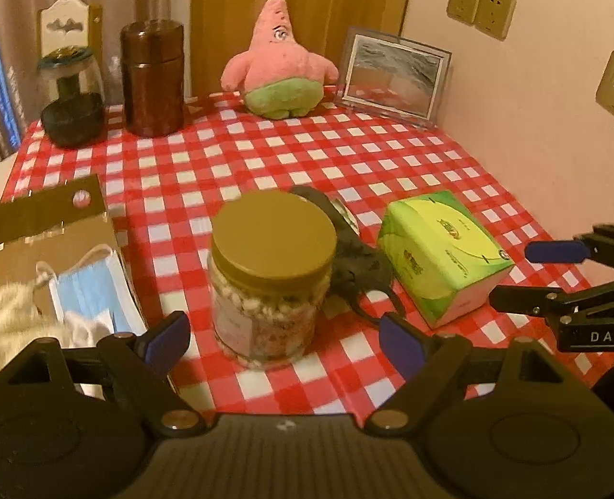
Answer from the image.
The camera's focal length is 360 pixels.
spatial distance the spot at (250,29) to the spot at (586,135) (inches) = 26.1
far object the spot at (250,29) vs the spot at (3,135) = spot at (3,135)
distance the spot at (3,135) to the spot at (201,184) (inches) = 57.8
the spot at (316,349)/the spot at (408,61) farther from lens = spot at (408,61)
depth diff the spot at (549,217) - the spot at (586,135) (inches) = 4.3
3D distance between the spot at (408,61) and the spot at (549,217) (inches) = 16.2
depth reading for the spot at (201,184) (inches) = 19.8
